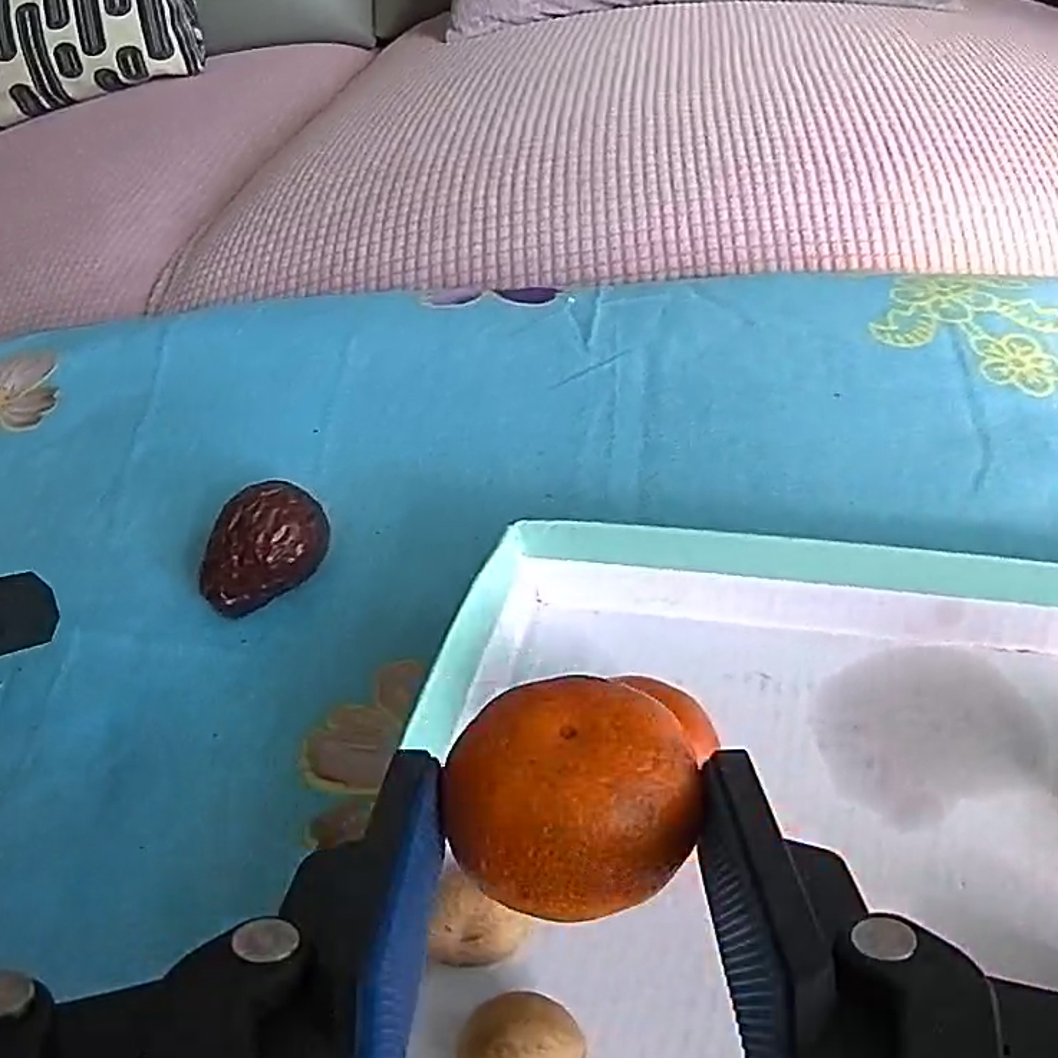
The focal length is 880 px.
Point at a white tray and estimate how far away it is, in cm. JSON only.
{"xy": [943, 718], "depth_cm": 20.3}
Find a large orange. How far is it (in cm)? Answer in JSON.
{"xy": [569, 796], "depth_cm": 10.7}
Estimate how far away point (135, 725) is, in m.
0.236
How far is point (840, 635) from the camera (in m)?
0.223
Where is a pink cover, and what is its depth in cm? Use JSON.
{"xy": [999, 135], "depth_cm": 39.0}
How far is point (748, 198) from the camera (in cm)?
38.8
